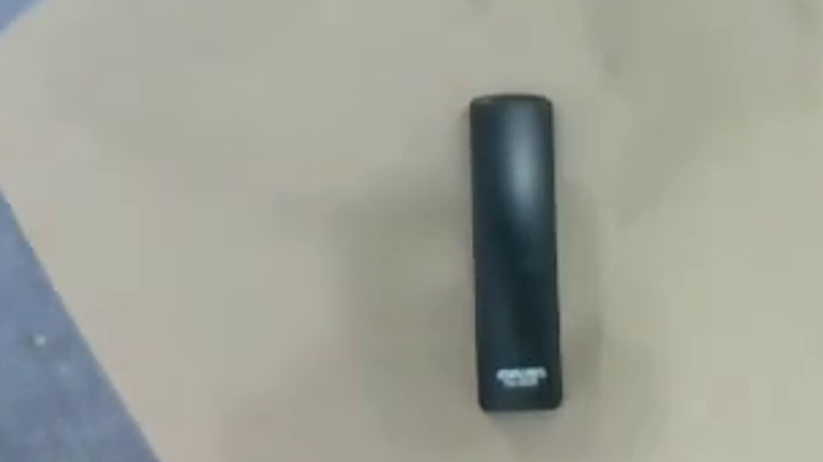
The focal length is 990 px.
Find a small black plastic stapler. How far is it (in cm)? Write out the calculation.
Location: (511, 256)
Opposite edges: (510, 93), (520, 411)
Size in the image = sqrt((520 - 510)^2 + (411 - 93)^2) = 318 px
Real size ≈ 11.0 cm
Depth = focal length * real size / size in the image = 990 * 11.0 / 318 = 34.2 cm
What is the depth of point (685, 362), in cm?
37.9
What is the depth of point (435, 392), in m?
0.376
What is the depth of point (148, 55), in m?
0.382
